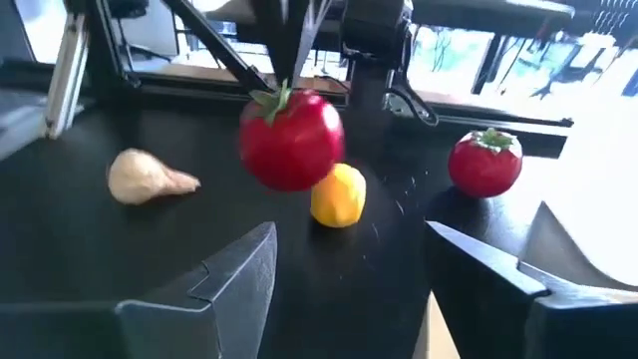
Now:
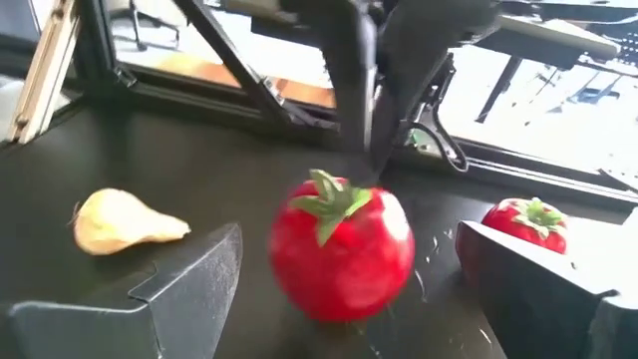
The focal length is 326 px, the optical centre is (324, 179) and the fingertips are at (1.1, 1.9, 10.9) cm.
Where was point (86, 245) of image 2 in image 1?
[120, 193]
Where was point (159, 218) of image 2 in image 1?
[175, 175]
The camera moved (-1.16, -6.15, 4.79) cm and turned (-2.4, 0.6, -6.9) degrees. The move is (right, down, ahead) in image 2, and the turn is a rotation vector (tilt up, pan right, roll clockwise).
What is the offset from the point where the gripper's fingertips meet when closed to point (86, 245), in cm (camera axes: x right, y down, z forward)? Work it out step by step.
Same point in image 1: (120, 193)
Lens distortion: small
Corrected for the turn = (120, 193) rotated by (2.4, -0.6, 6.9) degrees = (116, 154)
Shift in y = 154 - 245 = -91 px
Pixels from centre = 154 - 179 = -25 px
Depth = (focal length · move down - pixels from centre · move ahead) / shift = (326 · (-6.15) - (-25) · 4.79) / (-91) = (-2004.9 - (-119.75)) / (-91) = -1885.15 / (-91) = 20.7 cm
Right of the camera ≈ -15.3 cm
Down from the camera ≈ 4.2 cm
Offset = (right, down, depth) - fingertips = (-15.3, 4.2, 20.7) - (1.1, 1.9, 10.9) = (-16.4, 2.3, 9.8) cm
If I closed now, would that point be between the fingertips? no
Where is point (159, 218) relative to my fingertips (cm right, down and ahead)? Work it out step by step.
Same point in image 1: (175, 175)
Lens distortion: small
Corrected for the turn = (175, 175) rotated by (2.4, -0.6, 6.9) degrees = (173, 143)
Shift in y = 143 - 218 = -75 px
Pixels from centre = 143 - 179 = -36 px
Depth = (focal length · move down - pixels from centre · move ahead) / shift = (326 · (-6.15) - (-36) · 4.79) / (-75) = (-2004.9 - (-172.44)) / (-75) = -1832.46 / (-75) = 24.4 cm
Right of the camera ≈ -12.5 cm
Down from the camera ≈ 2.9 cm
Offset = (right, down, depth) - fingertips = (-12.5, 2.9, 24.4) - (1.1, 1.9, 10.9) = (-13.6, 1.0, 13.5) cm
If I closed now, would that point be between the fingertips? no
